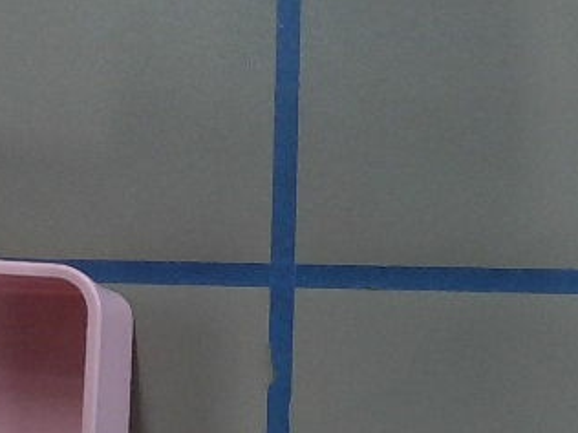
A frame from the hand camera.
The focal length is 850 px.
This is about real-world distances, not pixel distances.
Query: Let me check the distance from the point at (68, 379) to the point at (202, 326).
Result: Approx. 6.2cm.
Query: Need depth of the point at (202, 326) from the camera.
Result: Approx. 35.9cm.
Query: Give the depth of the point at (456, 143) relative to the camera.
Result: Approx. 36.6cm.
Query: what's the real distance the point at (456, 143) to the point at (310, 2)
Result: Approx. 8.7cm.
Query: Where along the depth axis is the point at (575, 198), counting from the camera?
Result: Approx. 36.5cm.
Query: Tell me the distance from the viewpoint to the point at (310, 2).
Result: Approx. 37.1cm.
